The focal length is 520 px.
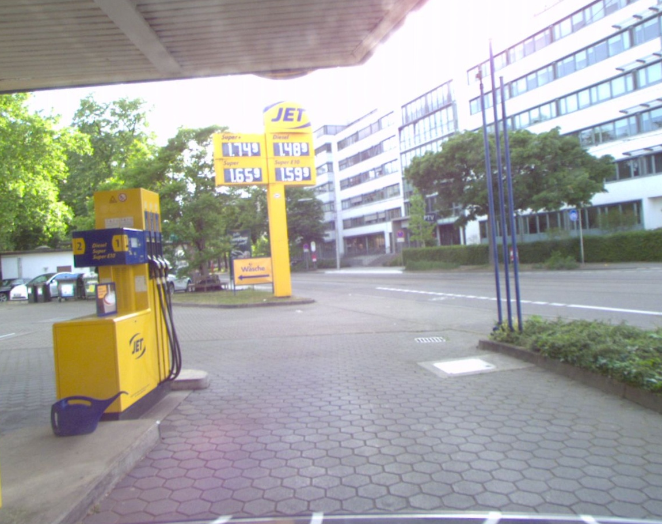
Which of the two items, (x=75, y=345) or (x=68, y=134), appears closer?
(x=75, y=345)

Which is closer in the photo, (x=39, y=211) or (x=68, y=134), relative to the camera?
(x=39, y=211)

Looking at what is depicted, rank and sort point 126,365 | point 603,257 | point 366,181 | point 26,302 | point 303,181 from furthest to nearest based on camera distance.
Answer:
point 366,181 > point 603,257 > point 26,302 > point 303,181 > point 126,365

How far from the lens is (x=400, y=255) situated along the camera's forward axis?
181 ft

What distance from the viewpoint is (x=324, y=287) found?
29299 millimetres

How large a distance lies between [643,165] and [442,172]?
606 inches

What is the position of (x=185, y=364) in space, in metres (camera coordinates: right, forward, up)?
(-2.52, 9.07, -1.77)

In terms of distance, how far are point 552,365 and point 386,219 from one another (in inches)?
2693

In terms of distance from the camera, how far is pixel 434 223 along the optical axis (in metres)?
51.5

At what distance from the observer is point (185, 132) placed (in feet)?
85.0

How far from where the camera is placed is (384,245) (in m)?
72.3

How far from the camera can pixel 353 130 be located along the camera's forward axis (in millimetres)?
78035

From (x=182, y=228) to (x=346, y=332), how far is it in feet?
44.7

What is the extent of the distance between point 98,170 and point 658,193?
171 ft

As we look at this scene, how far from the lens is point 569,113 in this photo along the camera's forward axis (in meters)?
42.8

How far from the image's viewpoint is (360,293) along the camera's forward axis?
24.7 meters

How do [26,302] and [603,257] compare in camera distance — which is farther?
[603,257]

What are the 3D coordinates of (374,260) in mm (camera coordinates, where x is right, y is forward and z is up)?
(5214, 63069, 243)

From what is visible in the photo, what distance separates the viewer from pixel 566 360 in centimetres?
635

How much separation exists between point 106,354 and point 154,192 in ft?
86.9

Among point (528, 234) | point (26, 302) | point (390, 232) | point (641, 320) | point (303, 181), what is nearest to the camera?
point (641, 320)

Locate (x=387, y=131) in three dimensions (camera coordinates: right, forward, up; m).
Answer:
(7.39, 69.22, 17.22)

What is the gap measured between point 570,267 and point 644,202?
13.0m
